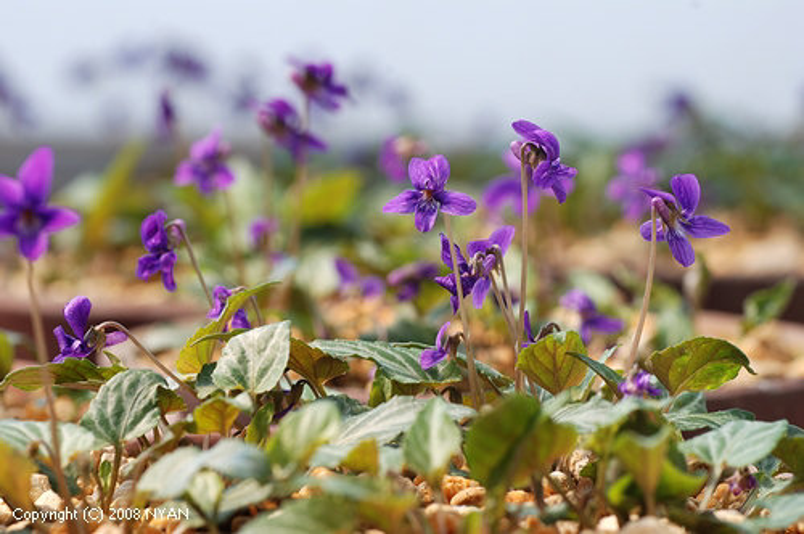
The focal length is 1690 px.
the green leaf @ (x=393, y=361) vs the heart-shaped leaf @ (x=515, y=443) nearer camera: The heart-shaped leaf
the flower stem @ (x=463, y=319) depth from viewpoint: 329 mm
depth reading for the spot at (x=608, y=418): 305 mm
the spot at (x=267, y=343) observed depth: 337 mm
